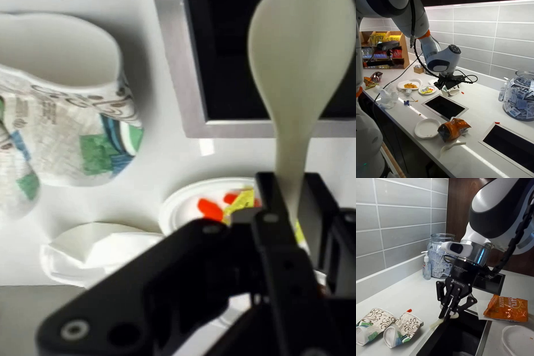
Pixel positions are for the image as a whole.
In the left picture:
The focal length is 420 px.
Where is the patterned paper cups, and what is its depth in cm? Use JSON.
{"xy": [63, 116], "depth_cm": 27.4}
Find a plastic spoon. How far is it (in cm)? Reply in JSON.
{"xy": [303, 37], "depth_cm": 15.5}
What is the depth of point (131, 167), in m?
0.348
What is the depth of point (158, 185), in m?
0.364
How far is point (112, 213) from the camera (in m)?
0.406
